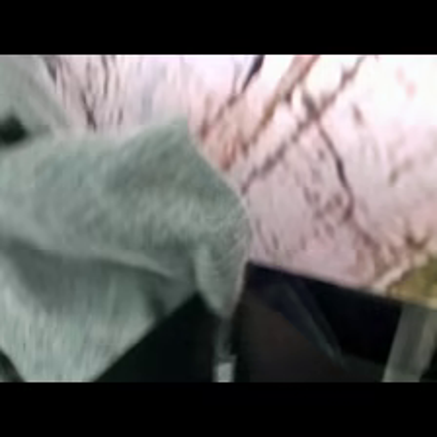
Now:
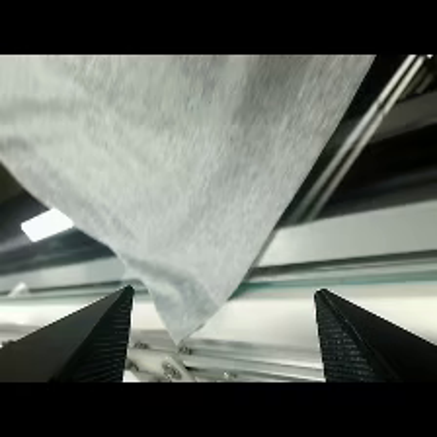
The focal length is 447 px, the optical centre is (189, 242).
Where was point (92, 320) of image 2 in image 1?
on the gripper
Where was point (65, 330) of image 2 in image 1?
on the gripper
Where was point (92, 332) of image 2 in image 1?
on the gripper
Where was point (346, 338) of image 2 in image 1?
on the gripper
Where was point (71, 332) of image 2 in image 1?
on the gripper
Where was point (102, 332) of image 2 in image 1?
on the gripper
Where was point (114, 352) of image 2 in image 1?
on the gripper
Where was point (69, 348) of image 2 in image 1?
on the gripper
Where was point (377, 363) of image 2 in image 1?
on the gripper
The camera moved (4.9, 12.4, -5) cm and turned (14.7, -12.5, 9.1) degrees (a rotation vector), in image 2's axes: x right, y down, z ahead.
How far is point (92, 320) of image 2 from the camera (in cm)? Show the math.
Same point in image 1: it moves with the camera, so can't triangulate
Depth by eye ≈ 14.2 cm
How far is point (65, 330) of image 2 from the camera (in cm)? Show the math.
Same point in image 1: it moves with the camera, so can't triangulate
Depth by eye ≈ 13.2 cm
